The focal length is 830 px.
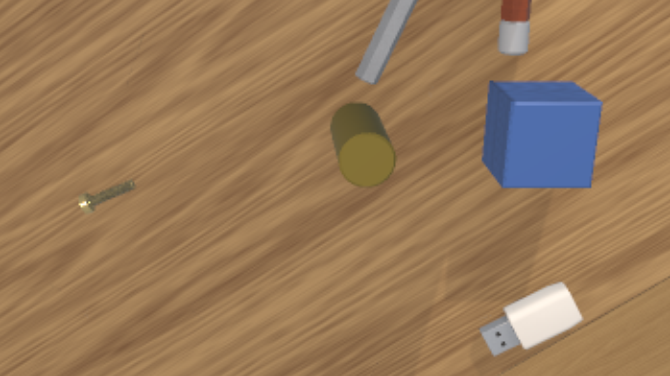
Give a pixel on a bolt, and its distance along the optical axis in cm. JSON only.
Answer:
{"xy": [102, 196], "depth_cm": 30.2}

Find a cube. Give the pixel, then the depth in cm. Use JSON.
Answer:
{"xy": [540, 133], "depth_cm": 27.9}

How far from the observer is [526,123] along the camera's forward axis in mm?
278

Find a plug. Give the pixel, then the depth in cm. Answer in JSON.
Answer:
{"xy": [532, 319], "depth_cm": 32.9}

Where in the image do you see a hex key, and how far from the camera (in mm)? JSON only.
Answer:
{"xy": [398, 6], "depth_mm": 283}

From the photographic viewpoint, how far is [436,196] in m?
0.318

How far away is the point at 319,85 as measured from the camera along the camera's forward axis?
29.9 centimetres

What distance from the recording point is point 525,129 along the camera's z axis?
278 mm

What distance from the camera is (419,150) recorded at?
12.24 inches

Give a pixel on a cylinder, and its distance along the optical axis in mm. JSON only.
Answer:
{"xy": [361, 144], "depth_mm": 267}

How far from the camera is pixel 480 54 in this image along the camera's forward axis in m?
0.300
